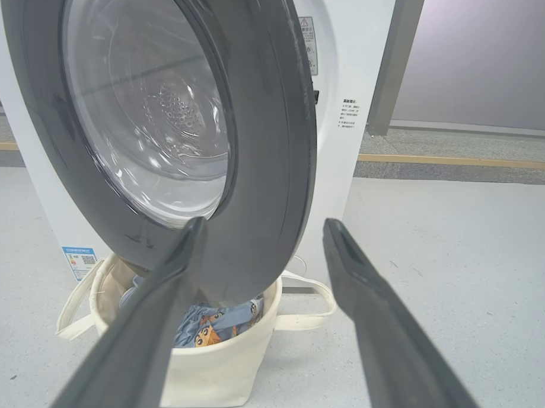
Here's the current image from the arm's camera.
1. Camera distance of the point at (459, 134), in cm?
150.0 cm
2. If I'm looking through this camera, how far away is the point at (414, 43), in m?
1.285 m
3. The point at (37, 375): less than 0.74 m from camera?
yep
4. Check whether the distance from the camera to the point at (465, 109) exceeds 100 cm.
yep
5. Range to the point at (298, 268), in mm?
660 mm
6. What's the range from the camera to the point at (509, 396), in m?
0.541 m
